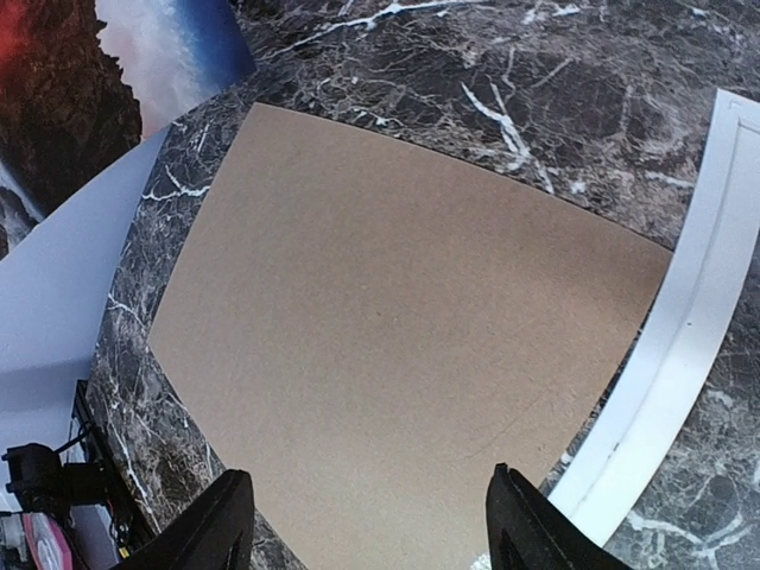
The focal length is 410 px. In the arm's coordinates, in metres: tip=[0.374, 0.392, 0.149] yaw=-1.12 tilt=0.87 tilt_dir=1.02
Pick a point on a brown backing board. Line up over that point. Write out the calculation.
Brown backing board: at (388, 321)
Where the gripper would land: (504, 434)
Offset right in the picture ≈ -0.071 m
Offset up in the picture ≈ 0.070 m
Picture right, in the arm's axes = (cos(yaw), sin(yaw)) = (cos(-1.12), sin(-1.12)) = (0.436, -0.900)
Picture up, in the arm's axes = (-sin(yaw), cos(yaw)) = (0.900, 0.436)
Move = offset right · picture right + offset up · picture up = -0.071 · (0.436, -0.900) + 0.070 · (0.900, 0.436) = (0.032, 0.094) m
New position = tip + move = (0.374, 0.392) + (0.032, 0.094) = (0.406, 0.486) m
Length of the move = √(0.032² + 0.094²) = 0.099 m
Lined up already (within 0.02 m)? 0.099 ≥ 0.02, so no
